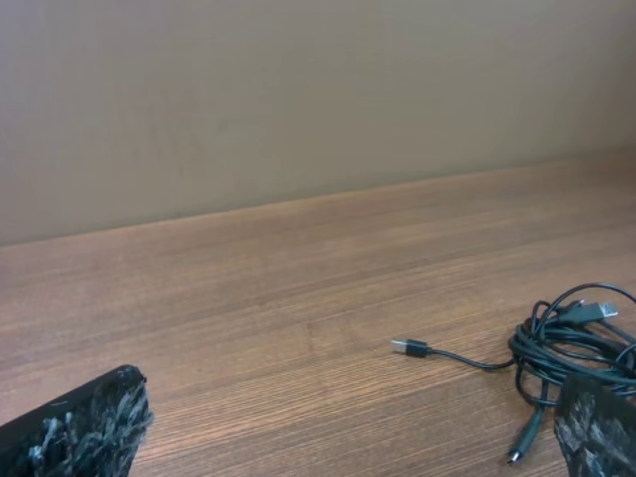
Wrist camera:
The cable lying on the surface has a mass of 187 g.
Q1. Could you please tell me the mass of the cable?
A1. 187 g

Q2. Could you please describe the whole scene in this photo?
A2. A tangled coil of black cable with metal-tipped connectors lies on the right side of a brown wood-grain surface. A plain beige wall or panel stands behind it, and the rest of the surface is mostly bare. Two dark, shiny gripper fingers show at the lower left and lower right corners.

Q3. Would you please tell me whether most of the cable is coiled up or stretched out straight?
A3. Mostly coiled up

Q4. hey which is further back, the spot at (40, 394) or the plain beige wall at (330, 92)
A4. the plain beige wall at (330, 92)

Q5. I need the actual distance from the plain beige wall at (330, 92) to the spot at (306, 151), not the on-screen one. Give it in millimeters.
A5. 89 millimetres

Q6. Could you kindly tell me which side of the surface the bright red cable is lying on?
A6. The cable is on the right side, but it is black rather than bright red.

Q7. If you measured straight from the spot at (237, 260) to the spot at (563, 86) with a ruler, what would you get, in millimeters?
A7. 589 millimetres

